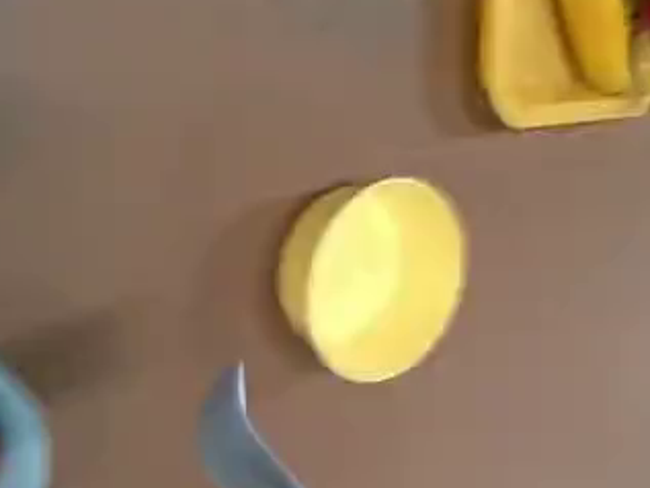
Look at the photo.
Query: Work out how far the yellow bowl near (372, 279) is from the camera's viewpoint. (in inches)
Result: 19.8 inches
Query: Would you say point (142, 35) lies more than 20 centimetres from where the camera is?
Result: yes
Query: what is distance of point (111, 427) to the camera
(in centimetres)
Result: 41.1 centimetres
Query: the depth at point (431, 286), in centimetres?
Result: 49.5 centimetres
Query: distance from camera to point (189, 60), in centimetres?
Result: 40.3 centimetres
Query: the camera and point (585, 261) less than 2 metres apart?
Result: yes
